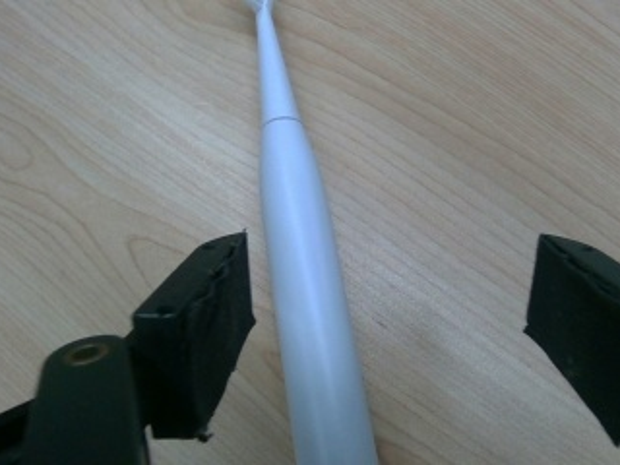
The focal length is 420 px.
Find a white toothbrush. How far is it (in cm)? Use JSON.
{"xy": [307, 320], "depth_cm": 13.7}
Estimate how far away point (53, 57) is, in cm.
18.2
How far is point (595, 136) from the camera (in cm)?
18.6
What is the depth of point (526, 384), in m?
0.155
